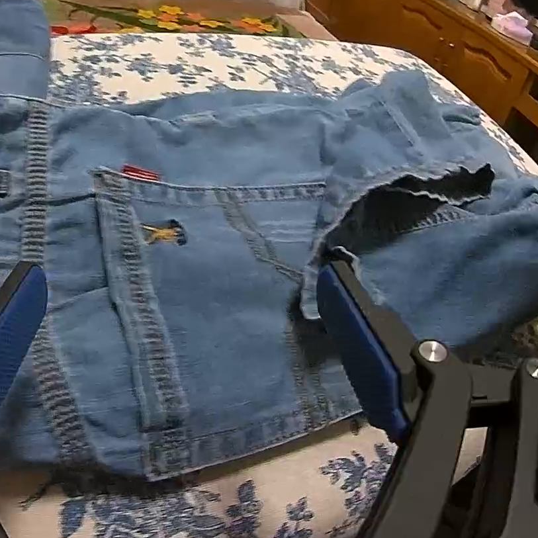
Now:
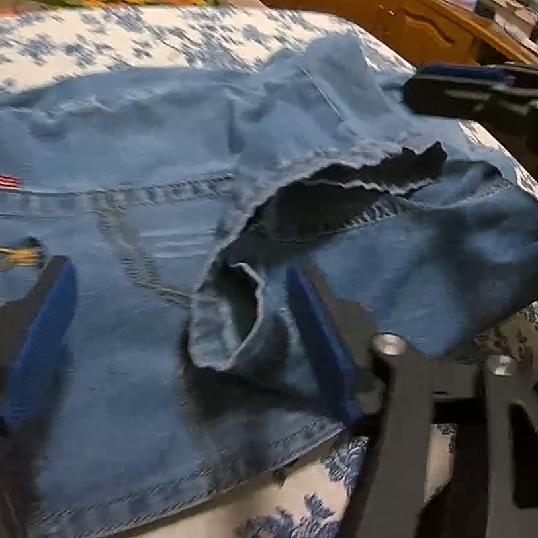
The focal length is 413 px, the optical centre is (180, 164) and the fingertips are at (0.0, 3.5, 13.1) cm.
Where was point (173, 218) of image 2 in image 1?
[281, 212]
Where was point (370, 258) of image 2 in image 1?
[430, 254]
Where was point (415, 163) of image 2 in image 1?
[469, 181]
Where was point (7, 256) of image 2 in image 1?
[153, 233]
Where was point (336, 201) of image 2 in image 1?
[407, 207]
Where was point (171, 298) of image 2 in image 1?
[284, 271]
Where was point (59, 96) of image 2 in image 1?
[173, 110]
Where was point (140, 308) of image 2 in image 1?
[260, 278]
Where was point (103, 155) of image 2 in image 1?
[220, 161]
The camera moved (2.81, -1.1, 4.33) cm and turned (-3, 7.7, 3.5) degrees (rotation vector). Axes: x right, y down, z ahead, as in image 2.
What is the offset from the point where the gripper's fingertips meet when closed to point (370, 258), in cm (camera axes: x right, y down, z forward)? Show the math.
Match in image 1: (430, 254)
Lens distortion: too large to triangulate
Depth ≈ 15.7 cm
Right of the camera ≈ 8.0 cm
Down from the camera ≈ 4.0 cm
From the fingertips = (right, down, depth) - fingertips = (8.0, 4.0, 15.7) - (0.0, 3.5, 13.1) = (8.0, 0.5, 2.6) cm
If I closed now, would that point be between the fingertips? no
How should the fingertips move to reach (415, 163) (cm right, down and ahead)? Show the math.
Match in image 1: (469, 181)
Lens distortion: too large to triangulate
Depth ≈ 18.1 cm
Right of the camera ≈ 11.7 cm
Down from the camera ≈ 0.0 cm
From the fingertips = (right, down, depth) - fingertips = (11.7, 0.0, 18.1) - (0.0, 3.5, 13.1) = (11.7, -3.5, 5.0) cm
If I closed now, would that point be between the fingertips? no
